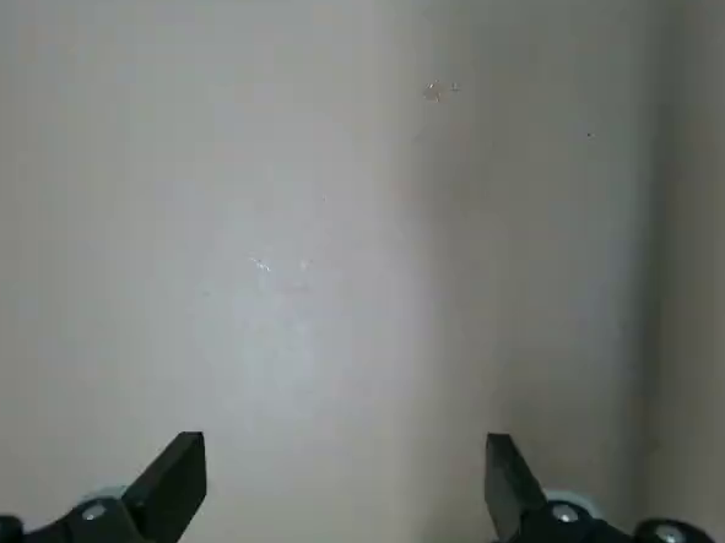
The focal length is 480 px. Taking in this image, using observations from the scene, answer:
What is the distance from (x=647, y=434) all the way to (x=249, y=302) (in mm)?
519

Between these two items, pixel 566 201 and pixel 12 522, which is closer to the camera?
pixel 12 522

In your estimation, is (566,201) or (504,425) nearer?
(566,201)

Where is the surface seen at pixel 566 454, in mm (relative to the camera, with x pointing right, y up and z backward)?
(258, -232, -587)

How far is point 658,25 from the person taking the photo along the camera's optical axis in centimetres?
50.1

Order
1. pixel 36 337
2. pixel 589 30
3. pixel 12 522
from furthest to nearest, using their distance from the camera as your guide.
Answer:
pixel 36 337 > pixel 589 30 > pixel 12 522

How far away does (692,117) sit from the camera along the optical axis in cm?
51.5

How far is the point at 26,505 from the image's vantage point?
613mm

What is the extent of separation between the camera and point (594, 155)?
0.524m

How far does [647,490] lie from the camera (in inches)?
23.31

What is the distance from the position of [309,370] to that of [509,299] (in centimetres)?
25.3

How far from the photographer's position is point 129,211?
545 mm

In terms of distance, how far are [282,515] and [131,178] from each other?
45.4 cm

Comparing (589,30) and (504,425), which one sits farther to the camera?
(504,425)

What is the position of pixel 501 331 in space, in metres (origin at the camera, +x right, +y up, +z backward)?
(0.165, -0.072, -0.560)

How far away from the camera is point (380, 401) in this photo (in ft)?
1.897

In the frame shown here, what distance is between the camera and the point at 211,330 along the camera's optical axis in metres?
0.568

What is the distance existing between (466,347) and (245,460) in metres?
0.311

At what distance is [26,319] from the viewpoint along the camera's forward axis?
570 mm

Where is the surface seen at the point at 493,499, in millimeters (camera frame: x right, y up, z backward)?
(35, -61, -125)

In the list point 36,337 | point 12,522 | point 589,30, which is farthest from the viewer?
point 36,337

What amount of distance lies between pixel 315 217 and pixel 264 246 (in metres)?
0.068

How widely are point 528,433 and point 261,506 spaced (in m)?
0.353
